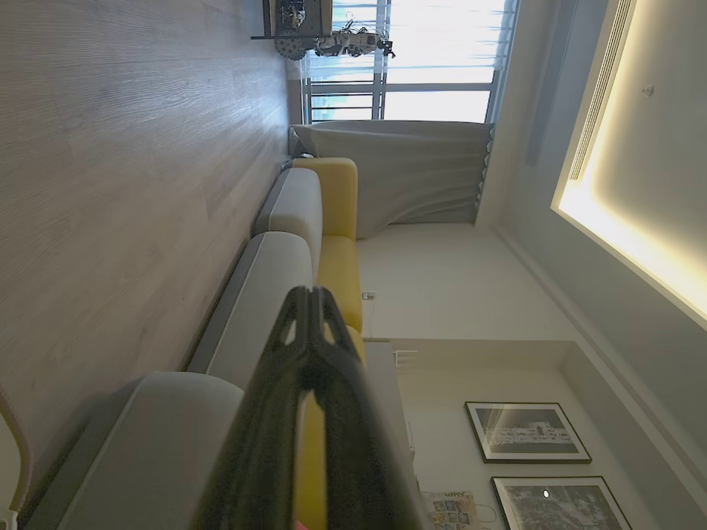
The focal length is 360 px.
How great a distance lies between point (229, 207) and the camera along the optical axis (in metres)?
1.56

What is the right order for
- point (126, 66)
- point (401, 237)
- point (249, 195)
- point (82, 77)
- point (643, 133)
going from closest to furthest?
1. point (82, 77)
2. point (126, 66)
3. point (249, 195)
4. point (643, 133)
5. point (401, 237)

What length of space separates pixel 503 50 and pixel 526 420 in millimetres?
3272

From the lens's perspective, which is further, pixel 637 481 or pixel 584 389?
pixel 584 389

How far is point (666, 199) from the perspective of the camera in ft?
8.27

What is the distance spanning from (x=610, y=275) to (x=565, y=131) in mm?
1348

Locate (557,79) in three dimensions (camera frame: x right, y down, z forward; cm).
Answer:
(187.3, -170.8, 338.0)

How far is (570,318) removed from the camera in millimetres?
2885

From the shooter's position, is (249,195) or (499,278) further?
(499,278)

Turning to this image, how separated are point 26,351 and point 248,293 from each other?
834 millimetres

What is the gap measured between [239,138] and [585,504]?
2.59m

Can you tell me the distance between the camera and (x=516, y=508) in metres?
1.91

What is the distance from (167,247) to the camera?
0.99 m

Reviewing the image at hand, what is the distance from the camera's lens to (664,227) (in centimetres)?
253.4

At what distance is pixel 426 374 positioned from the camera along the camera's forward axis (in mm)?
2605

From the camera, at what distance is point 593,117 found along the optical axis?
9.942 feet

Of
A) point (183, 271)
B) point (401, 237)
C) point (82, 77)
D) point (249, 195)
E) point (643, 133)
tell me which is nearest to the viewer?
point (82, 77)

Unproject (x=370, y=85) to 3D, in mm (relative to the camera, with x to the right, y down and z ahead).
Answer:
(158, -1794, 3538)

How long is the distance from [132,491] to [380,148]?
131.81 inches

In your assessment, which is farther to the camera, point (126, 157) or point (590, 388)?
point (590, 388)

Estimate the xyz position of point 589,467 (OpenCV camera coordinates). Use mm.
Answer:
(1342, 1155, 2157)

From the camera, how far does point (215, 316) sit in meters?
1.25

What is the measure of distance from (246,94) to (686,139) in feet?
9.04
